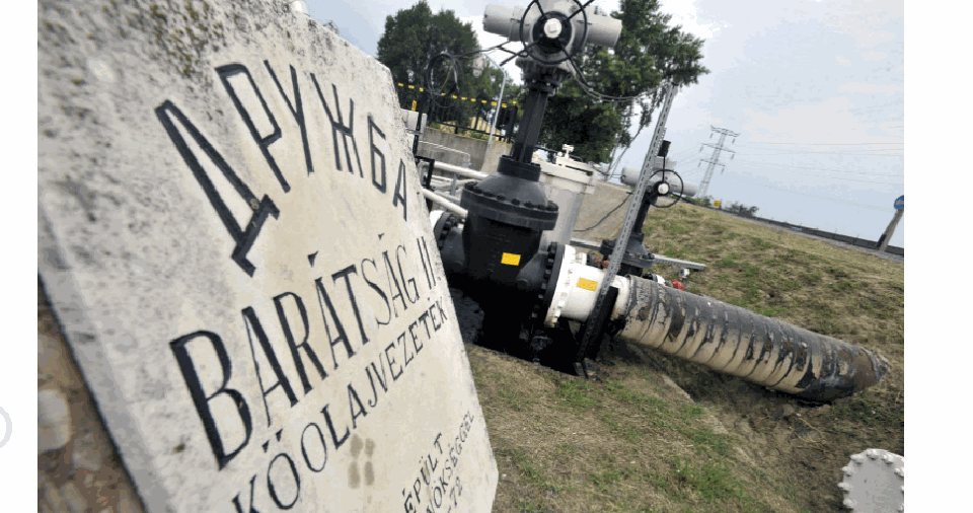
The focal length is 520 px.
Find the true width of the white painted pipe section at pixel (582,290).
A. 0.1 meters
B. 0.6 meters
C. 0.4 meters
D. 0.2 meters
B.
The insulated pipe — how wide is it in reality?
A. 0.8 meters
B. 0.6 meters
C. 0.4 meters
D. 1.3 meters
B.
